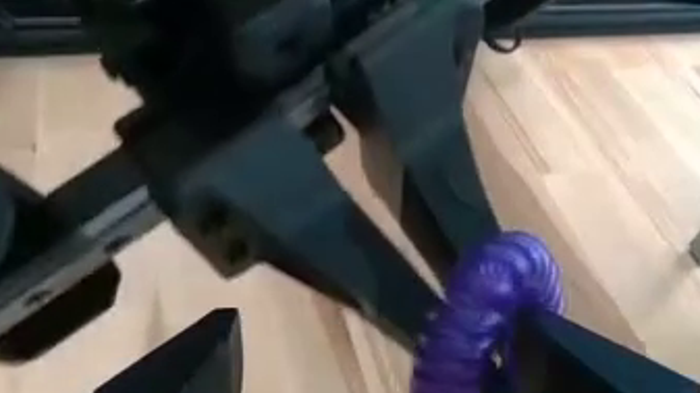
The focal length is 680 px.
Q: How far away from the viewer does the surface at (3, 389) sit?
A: 32.7 cm or so.
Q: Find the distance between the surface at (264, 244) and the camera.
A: Roughly 12.7 cm from the viewpoint.
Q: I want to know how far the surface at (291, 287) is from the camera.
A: 39.9 cm from the camera.
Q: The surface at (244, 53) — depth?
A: Approximately 12.3 cm.
